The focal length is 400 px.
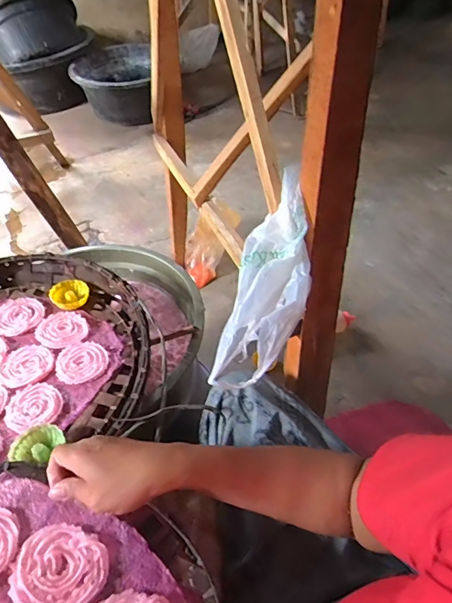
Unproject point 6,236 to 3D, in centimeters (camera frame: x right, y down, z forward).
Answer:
(-78.1, -23.0, 143.6)

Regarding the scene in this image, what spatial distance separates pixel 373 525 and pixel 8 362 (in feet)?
1.740

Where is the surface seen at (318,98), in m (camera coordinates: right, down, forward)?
(0.081, -0.178, 0.353)

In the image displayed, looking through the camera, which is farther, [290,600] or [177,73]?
[177,73]

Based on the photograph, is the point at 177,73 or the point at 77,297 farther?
the point at 177,73

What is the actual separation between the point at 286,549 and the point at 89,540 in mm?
235

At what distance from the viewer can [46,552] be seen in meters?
0.362

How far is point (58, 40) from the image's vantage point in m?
1.855

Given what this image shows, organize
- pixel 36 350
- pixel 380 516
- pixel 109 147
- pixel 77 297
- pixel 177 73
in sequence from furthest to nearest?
pixel 109 147 > pixel 177 73 > pixel 77 297 > pixel 36 350 > pixel 380 516

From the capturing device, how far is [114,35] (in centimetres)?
232.9

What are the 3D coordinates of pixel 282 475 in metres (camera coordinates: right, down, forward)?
(0.056, 0.170, 0.395)

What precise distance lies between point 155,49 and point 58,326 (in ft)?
1.664

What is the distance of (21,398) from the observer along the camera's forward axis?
55.6 centimetres

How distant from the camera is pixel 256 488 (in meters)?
0.389

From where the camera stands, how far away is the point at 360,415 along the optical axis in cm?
87.0

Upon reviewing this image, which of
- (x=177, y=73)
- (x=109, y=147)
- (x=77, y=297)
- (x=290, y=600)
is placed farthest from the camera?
(x=109, y=147)

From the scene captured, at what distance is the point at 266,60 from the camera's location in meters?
2.072

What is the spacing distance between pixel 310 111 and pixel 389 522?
0.363 meters

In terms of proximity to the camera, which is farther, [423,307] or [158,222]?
[158,222]

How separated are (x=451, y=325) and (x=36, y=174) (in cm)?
107.7

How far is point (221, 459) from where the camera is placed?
380mm

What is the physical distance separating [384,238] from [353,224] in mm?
108

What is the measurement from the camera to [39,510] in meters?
0.390
